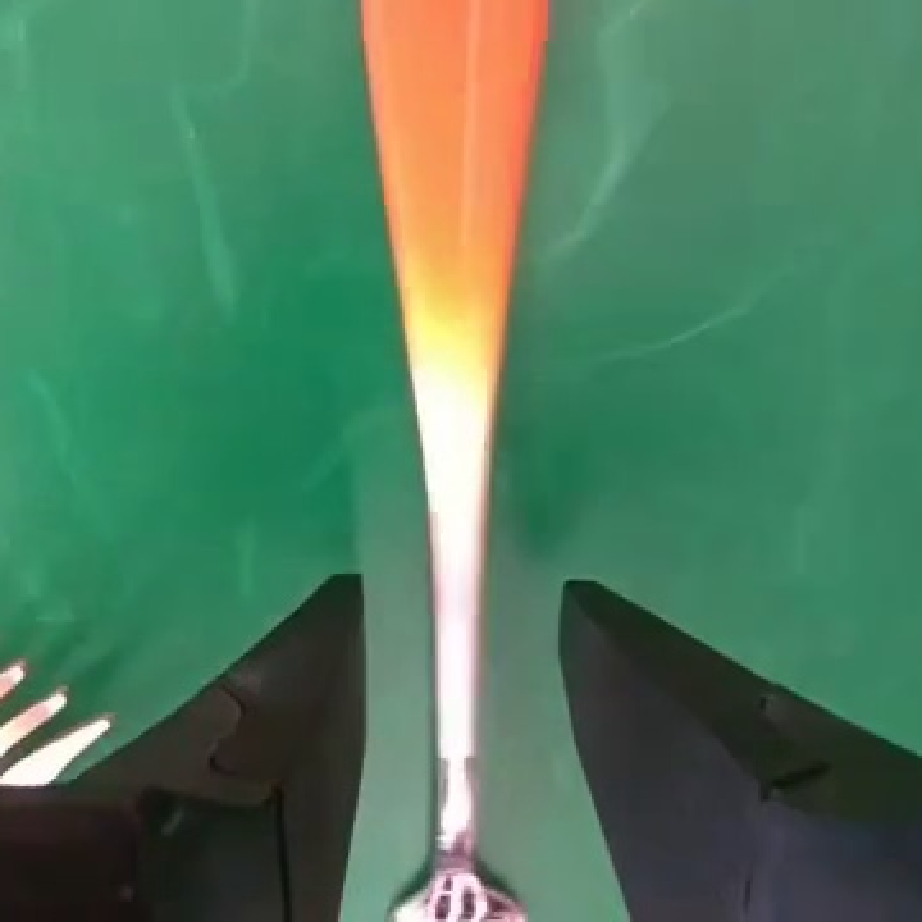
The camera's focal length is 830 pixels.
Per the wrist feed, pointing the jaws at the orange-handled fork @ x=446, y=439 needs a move up.
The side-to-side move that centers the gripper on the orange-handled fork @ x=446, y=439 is 0.3 cm to the left.
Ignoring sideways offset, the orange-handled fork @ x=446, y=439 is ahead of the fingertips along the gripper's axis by 0.5 cm.
